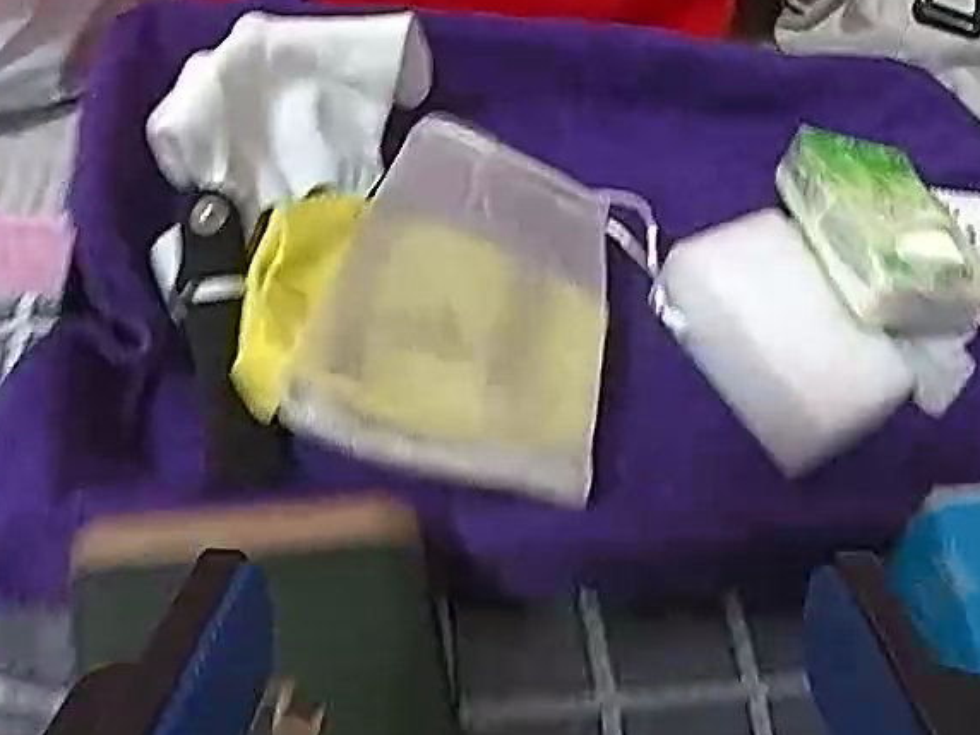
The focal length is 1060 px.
Q: Direction check: does moving the green tissue pack to the white cloth at (283, 107) mean going left or right in the image?
A: Left
Q: To reach the green tissue pack in this image, which way should the white cloth at (283, 107) go vertically?
A: Down
Q: Would you say the white sponge block at (788, 338) is narrower than 90 millimeters? Return a boolean.
A: True
Q: From the white sponge block at (788, 338), in which camera directions and by how much does the green tissue pack at (874, 227) lie? Left/right, up/down, forward/back please.
A: Right by 32 millimeters, up by 36 millimeters, forward by 11 millimeters
